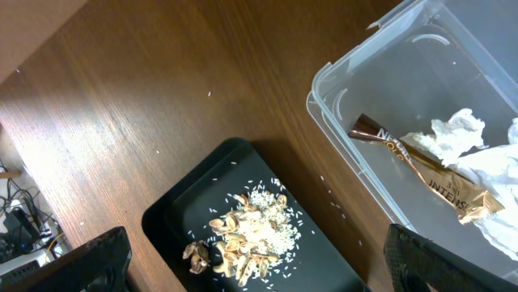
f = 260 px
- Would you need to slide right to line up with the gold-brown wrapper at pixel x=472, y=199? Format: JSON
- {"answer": true}
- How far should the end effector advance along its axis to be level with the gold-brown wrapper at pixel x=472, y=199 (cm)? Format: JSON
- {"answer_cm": 15.0}
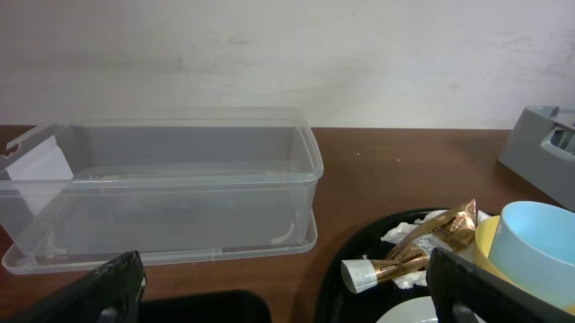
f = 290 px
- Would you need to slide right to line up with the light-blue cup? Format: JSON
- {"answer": true}
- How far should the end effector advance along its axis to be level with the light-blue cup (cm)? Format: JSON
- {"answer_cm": 9.8}
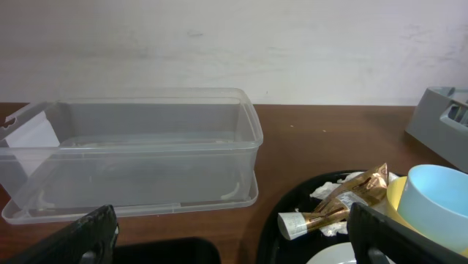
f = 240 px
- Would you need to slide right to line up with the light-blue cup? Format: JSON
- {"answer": true}
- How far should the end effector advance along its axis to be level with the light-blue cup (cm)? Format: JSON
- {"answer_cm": 9.7}
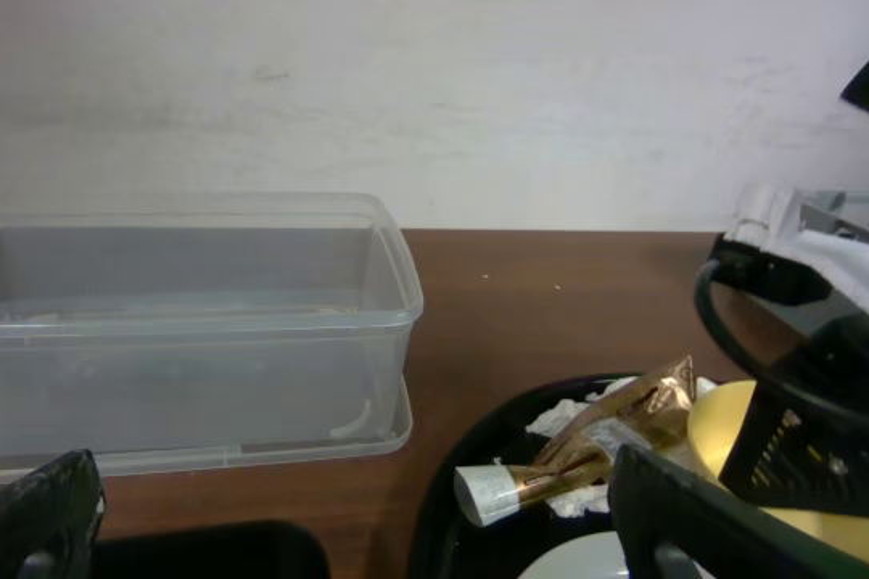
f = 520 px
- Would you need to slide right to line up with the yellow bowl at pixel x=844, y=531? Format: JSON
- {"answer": true}
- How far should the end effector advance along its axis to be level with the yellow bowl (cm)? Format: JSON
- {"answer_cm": 8.6}
